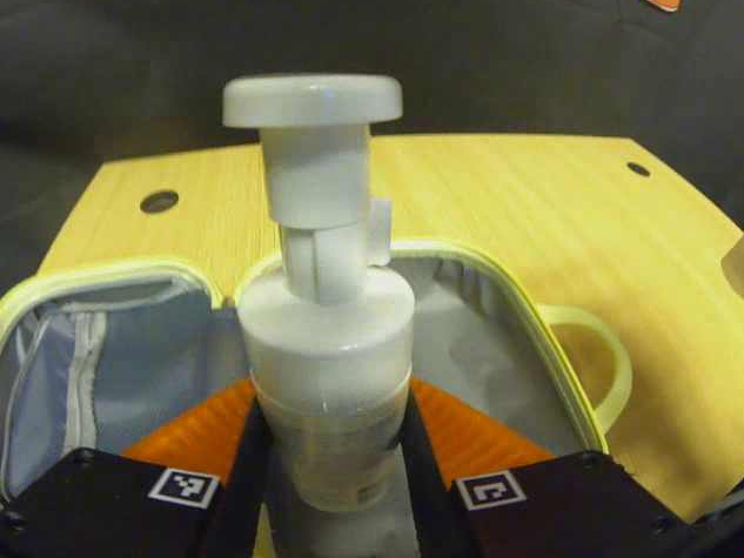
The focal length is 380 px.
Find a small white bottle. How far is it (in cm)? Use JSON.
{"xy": [324, 309], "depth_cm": 9.0}
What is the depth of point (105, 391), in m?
0.227
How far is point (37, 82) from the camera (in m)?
0.386
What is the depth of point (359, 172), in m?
0.081
